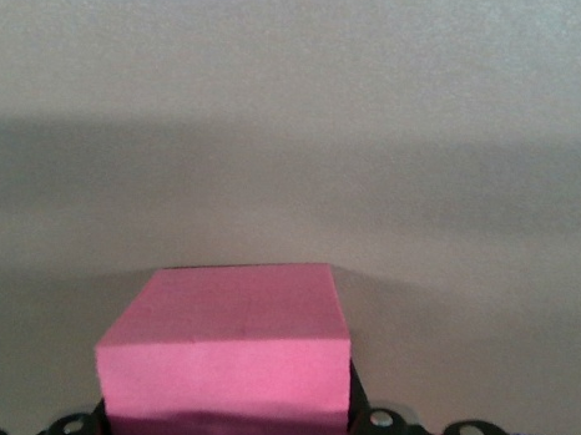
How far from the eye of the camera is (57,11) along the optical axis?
0.146 metres

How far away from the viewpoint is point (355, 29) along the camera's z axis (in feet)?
0.480

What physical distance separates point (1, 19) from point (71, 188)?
0.058 metres

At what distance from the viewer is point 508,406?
0.605 ft

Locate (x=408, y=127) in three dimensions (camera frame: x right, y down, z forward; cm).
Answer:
(3.8, -2.9, 15.5)

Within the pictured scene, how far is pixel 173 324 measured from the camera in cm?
11.9

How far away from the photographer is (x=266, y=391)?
111mm

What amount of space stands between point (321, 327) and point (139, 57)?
0.101m

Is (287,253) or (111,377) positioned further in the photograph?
(287,253)

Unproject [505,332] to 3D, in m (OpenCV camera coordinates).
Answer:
(0.076, 0.041, 0.176)

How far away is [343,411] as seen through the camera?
114 millimetres

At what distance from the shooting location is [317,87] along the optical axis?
15.1 cm

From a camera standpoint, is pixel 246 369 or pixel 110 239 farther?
pixel 110 239

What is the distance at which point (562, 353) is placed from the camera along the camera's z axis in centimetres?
17.8

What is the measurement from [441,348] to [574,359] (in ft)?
0.156

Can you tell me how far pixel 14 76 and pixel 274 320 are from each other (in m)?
0.117

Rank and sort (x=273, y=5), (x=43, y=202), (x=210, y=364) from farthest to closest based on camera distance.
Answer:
(x=43, y=202)
(x=273, y=5)
(x=210, y=364)

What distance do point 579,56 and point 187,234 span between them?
137 mm

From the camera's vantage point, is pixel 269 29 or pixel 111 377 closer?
pixel 111 377

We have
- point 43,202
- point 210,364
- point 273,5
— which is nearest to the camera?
point 210,364

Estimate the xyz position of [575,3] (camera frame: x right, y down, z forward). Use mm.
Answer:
(85, -64, 143)

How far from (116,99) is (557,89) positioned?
140 millimetres

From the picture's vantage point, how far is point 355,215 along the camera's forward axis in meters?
0.163
